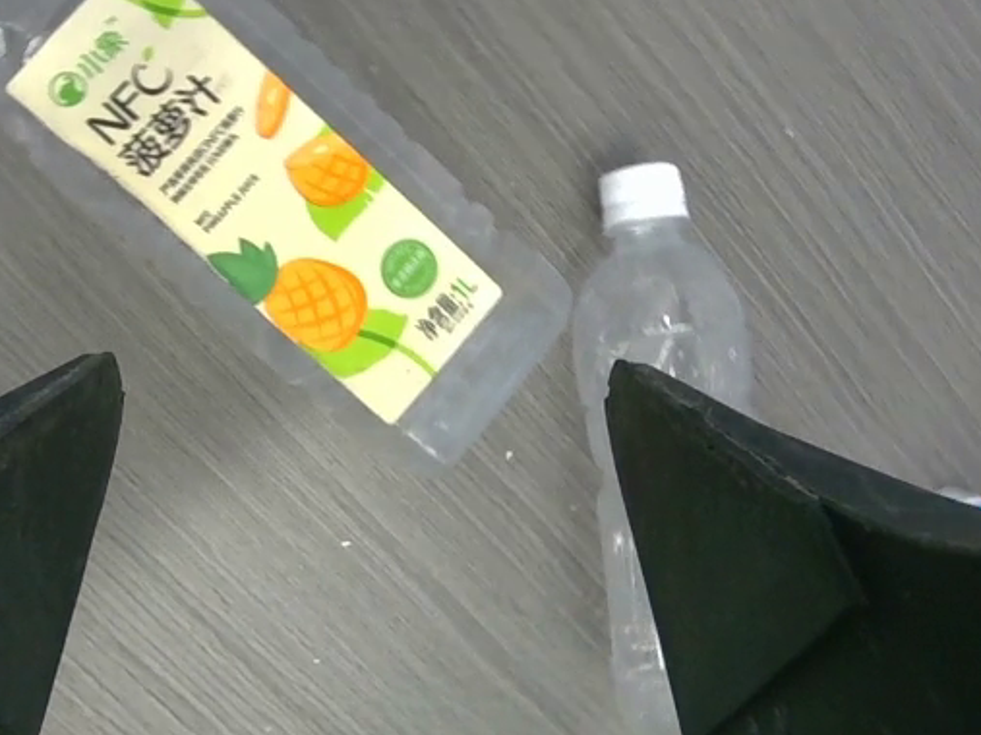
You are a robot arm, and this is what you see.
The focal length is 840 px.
Question: Identify the direction, left or right, in which the bluish-white cap at (639, 190) must move to be horizontally centred in the picture.
Answer: Left.

Question: Which direction in the image should the bottle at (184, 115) move to be in line with the gripper? Say right or left.
Answer: Right.

